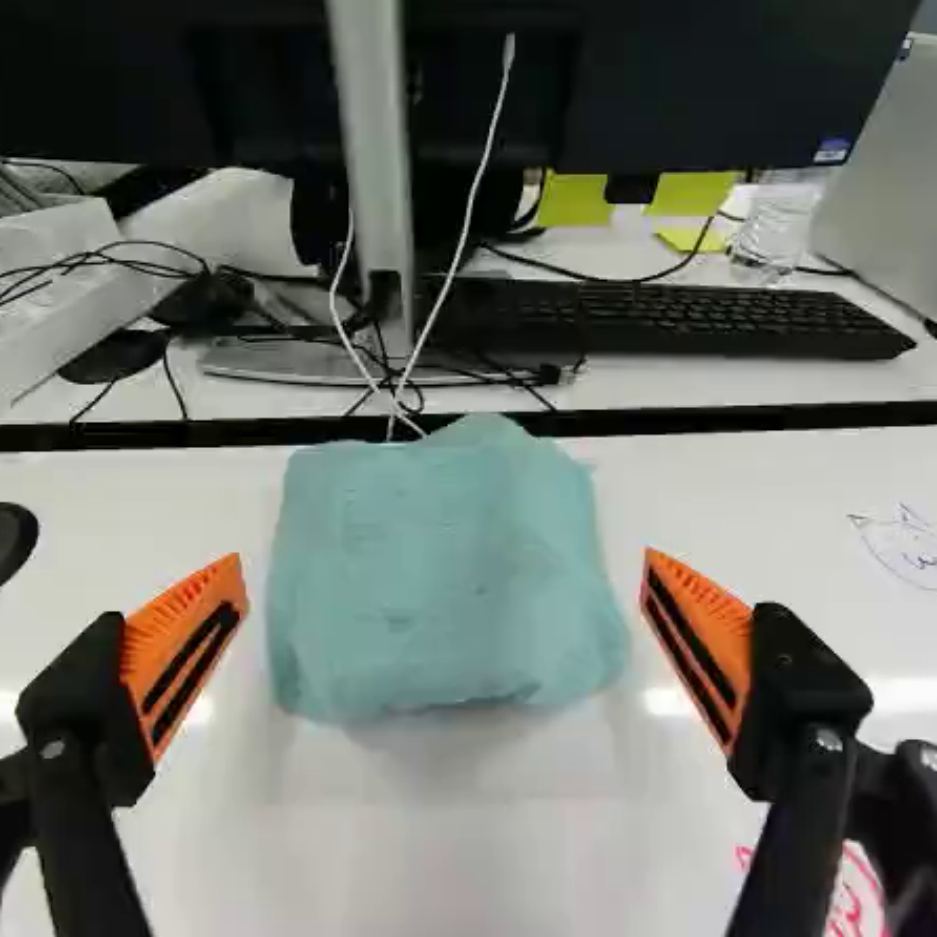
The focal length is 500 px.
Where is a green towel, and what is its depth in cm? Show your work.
Position in the image: (438, 572)
Edges: (270, 581), (599, 553)
Size in the image = sqrt((599 - 270)^2 + (581 - 553)^2) = 330 px
True size: about 17.7 cm
Distance = focal length * true size / size in the image = 500 * 17.7 / 330 = 26.8 cm
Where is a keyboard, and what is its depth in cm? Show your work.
Position in the image: (494, 314)
Edges: (442, 314), (885, 323)
Size in the image = sqrt((885 - 442)^2 + (323 - 314)^2) = 443 px
True size: about 41.0 cm
Distance = focal length * true size / size in the image = 500 * 41.0 / 443 = 46.3 cm
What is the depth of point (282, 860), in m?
0.197
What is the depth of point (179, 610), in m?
0.142
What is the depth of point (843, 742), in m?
0.103
